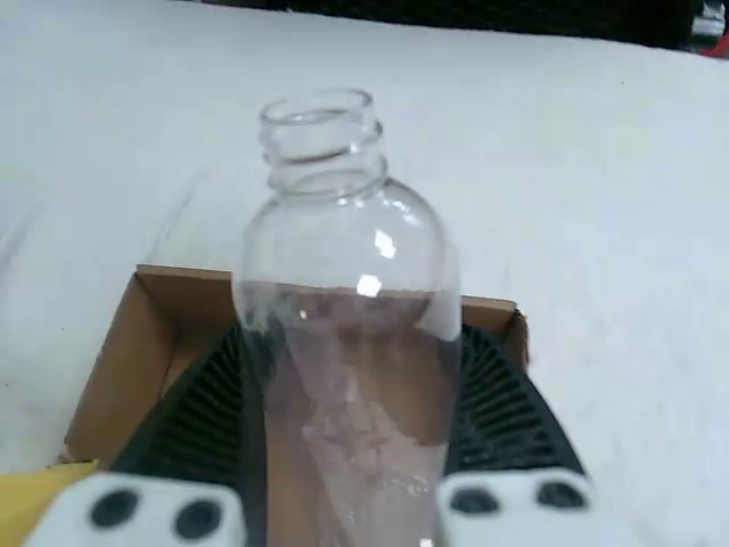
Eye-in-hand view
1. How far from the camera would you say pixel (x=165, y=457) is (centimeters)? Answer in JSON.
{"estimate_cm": 8.5}
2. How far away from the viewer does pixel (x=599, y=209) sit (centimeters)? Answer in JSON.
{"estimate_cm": 28.4}
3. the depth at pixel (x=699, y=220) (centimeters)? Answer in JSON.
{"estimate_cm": 27.5}
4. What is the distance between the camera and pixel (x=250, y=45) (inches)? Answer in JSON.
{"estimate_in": 15.1}
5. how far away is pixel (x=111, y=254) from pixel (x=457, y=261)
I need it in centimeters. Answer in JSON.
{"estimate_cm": 19.4}
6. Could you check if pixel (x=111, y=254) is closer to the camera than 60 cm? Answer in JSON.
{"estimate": true}
